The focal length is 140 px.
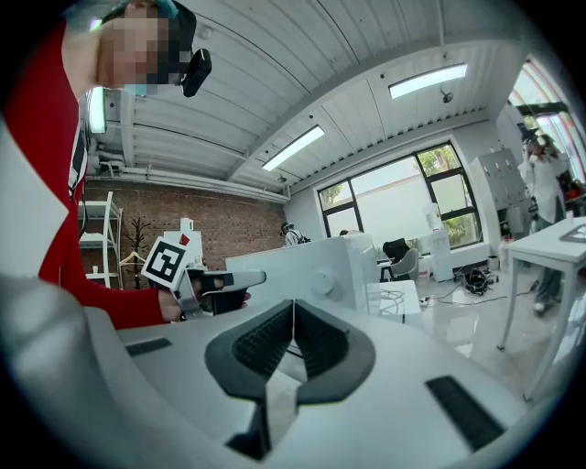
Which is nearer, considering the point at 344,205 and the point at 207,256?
the point at 207,256

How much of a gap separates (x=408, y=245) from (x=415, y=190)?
1.197m

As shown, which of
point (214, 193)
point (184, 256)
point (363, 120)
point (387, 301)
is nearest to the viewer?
point (184, 256)

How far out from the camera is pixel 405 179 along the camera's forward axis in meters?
2.425

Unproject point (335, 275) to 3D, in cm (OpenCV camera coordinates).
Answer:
(6.7, 6.9, 21.1)

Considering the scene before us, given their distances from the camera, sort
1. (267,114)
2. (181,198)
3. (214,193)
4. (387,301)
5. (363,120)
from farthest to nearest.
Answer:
(214,193) → (181,198) → (363,120) → (267,114) → (387,301)

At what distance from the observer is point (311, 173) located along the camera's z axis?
3426 mm

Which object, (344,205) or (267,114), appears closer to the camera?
(267,114)

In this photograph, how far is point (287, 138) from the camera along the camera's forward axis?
83.95 inches

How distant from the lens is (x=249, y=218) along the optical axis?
3268 mm

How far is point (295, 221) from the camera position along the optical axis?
13.068 feet

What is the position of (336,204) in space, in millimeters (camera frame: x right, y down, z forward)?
(1121, -712, 3473)

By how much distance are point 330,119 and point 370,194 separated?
1.899 metres

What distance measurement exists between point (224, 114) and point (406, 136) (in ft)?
10.857

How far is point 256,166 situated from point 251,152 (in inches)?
23.72

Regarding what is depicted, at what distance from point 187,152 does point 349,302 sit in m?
2.876

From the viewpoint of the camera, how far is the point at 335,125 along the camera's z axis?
1.946m

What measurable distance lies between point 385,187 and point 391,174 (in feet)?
1.110

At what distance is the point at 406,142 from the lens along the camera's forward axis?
206.8 cm

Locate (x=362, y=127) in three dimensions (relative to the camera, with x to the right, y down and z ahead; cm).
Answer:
(123.7, -187.7, 199.5)

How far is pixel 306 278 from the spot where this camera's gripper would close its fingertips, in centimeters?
14.8

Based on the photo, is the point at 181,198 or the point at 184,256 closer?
the point at 184,256

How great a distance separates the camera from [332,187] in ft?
11.570

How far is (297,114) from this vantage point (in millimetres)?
1477

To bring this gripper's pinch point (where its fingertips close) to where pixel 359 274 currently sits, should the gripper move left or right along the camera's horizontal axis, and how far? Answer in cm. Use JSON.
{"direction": "right", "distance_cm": 12.6}

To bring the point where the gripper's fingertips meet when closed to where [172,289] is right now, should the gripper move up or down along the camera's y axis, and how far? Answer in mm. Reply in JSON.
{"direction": "down", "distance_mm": 23}

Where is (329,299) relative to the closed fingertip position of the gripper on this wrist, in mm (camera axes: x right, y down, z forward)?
(68, 63, 112)
